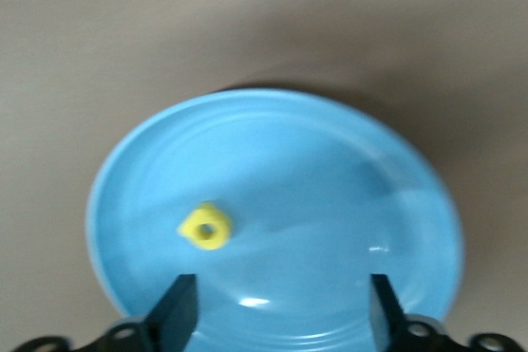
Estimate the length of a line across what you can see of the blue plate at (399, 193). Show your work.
Real size ≈ 19.6 cm
Edge pixels: (86, 231), (461, 231)
Size in pixels = 461 − 86 = 375 px
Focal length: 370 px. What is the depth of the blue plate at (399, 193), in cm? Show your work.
Depth = focal length × real size ÷ size in pixels = 370 × 19.6 ÷ 375 = 19.3 cm
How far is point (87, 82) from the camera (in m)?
0.190
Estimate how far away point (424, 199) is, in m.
0.183
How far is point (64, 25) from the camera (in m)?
0.180
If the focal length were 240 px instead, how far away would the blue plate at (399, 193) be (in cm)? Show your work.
Depth = focal length × real size ÷ size in pixels = 240 × 19.6 ÷ 375 = 12.5 cm
